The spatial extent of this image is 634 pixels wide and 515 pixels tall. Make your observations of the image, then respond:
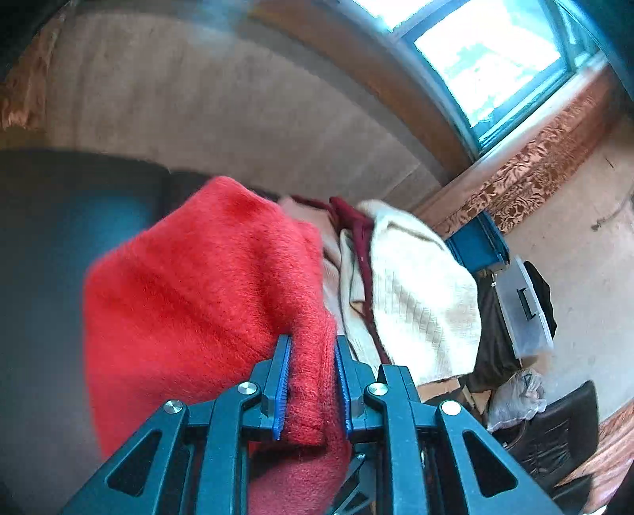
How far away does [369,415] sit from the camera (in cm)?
7.5

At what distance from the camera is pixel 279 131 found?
0.54 metres

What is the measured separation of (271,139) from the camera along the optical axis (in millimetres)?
557

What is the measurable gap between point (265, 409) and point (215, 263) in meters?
0.10

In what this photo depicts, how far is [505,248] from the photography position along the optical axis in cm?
76.3

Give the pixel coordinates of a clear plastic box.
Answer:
[523,305]

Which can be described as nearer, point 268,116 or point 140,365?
point 140,365

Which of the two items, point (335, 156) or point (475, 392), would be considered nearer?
point (335, 156)

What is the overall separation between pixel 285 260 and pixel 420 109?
676 mm

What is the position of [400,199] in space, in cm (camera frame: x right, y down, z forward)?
(34.2, -29.8, 89.3)

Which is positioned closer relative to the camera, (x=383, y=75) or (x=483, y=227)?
(x=383, y=75)

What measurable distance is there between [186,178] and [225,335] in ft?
1.09

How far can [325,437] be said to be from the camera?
3.49 inches

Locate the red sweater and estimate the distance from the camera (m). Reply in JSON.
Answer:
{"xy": [198, 285], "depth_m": 0.134}

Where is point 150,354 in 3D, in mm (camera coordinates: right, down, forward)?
(-94, 46, 114)

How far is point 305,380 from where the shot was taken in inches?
3.84

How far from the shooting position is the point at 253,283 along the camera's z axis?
142mm

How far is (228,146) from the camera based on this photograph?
0.54m
